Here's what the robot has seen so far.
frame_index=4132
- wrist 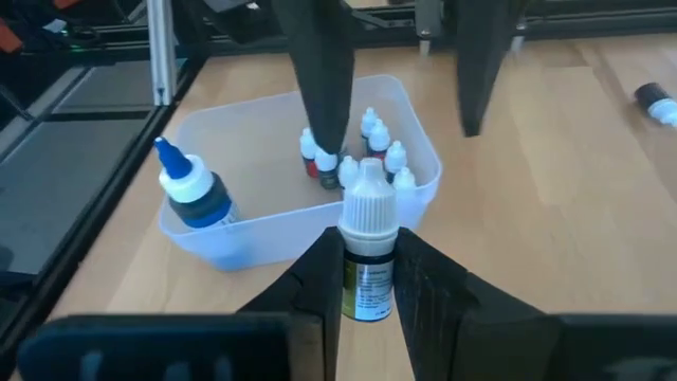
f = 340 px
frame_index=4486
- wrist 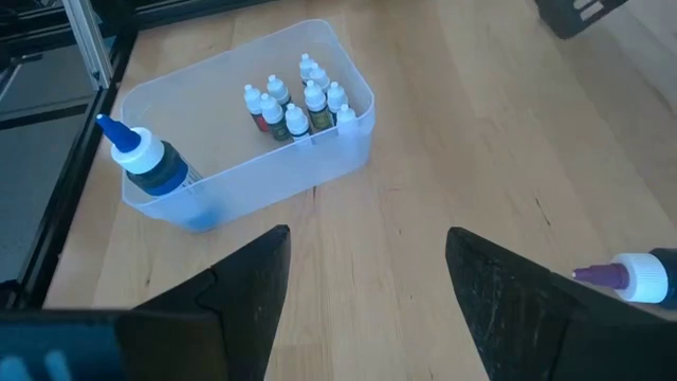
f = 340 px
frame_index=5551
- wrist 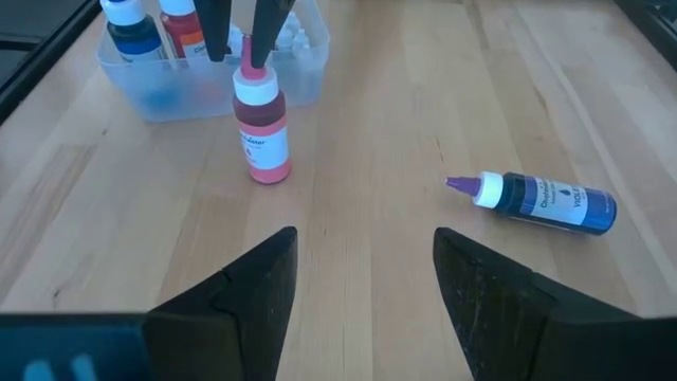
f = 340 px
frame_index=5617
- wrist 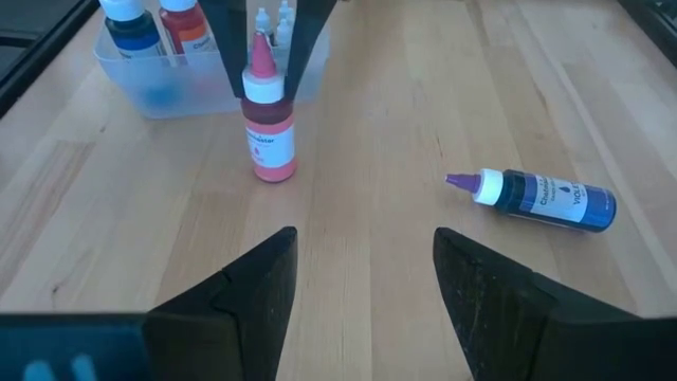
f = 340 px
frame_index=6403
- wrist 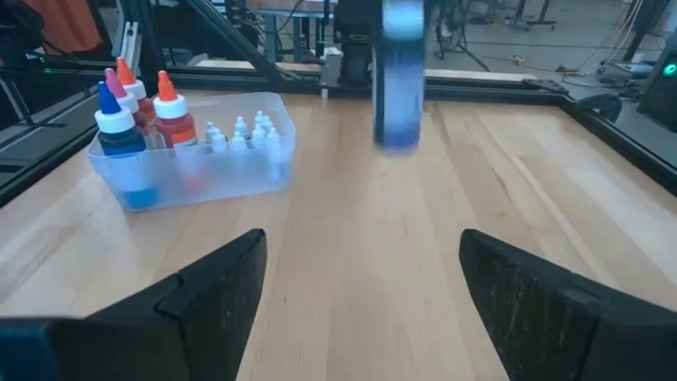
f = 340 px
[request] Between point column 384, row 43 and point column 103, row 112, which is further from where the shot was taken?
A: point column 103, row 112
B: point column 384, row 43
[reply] A
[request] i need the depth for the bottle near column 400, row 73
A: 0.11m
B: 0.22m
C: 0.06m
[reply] B
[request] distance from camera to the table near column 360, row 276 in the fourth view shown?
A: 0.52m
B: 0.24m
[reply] B
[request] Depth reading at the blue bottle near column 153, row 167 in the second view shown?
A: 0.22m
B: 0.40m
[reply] A
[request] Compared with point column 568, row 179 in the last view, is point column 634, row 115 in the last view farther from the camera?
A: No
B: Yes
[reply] B
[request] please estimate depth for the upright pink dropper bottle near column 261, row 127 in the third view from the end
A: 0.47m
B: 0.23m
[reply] B
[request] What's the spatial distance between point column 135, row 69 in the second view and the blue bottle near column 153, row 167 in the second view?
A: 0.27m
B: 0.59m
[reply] A
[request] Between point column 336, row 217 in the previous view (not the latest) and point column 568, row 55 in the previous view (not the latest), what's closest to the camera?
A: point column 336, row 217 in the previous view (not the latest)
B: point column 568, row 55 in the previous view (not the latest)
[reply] A
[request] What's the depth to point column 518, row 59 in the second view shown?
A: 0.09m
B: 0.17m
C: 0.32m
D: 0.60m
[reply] C
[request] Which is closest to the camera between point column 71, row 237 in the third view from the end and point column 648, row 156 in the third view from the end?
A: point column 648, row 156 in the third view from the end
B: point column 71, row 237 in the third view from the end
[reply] B
